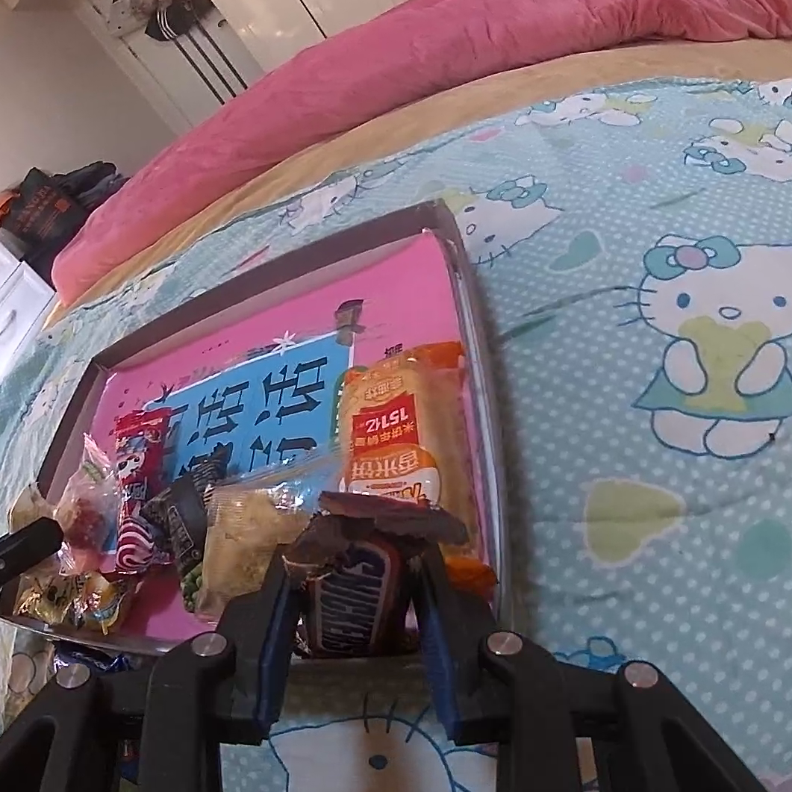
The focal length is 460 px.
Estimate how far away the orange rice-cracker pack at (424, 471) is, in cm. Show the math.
Actual size ≈ 4.3 cm
Edge pixels: (343, 483), (468, 466)
Apparent size = √((468 − 343)² + (483 − 466)²) = 126 px
Distance = focal length × actual size / apparent size = 460 × 4.3 / 126 = 15.7 cm
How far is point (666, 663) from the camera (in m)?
0.097
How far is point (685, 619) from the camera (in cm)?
10.1
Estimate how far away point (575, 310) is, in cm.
18.0
